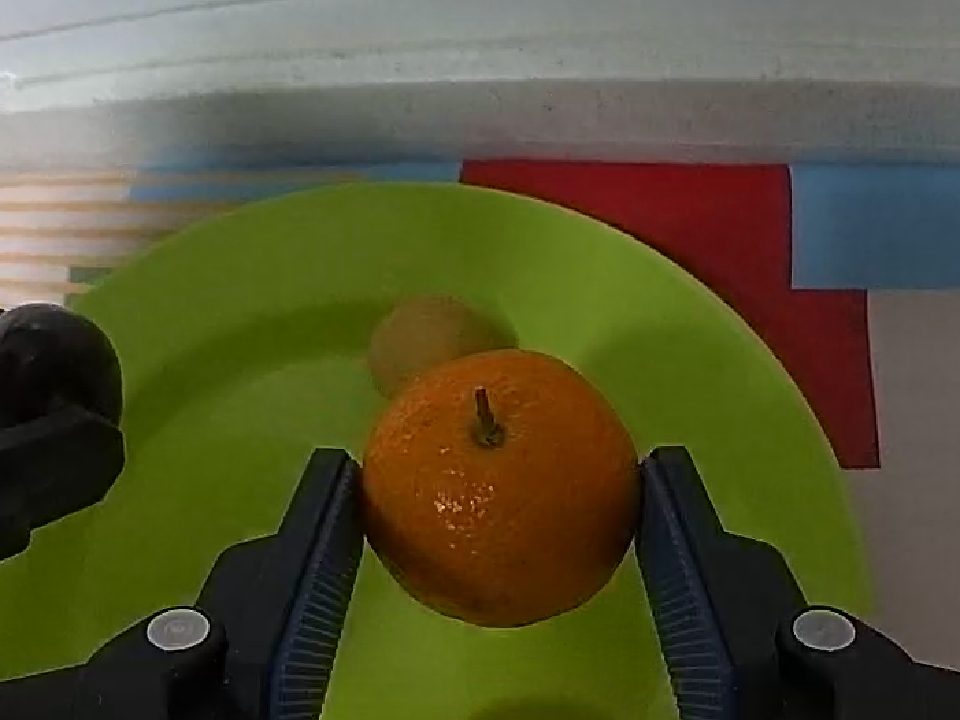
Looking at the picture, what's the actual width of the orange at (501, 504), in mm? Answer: Approx. 37 millimetres.
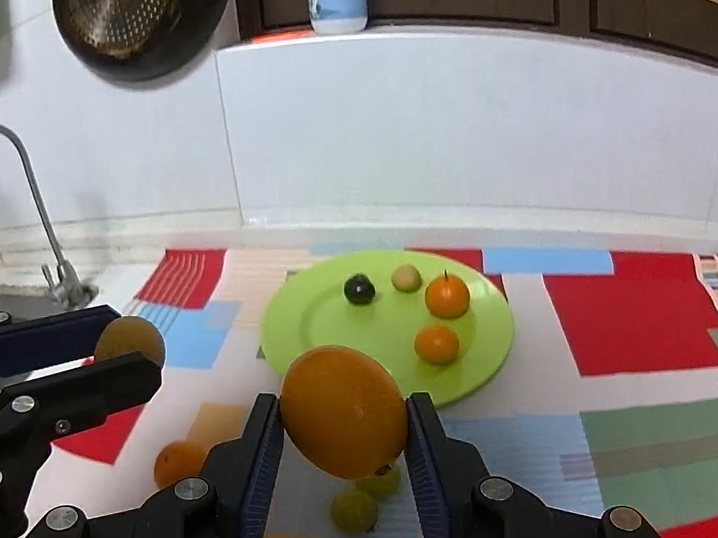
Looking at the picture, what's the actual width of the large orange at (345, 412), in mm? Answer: Approx. 30 millimetres.
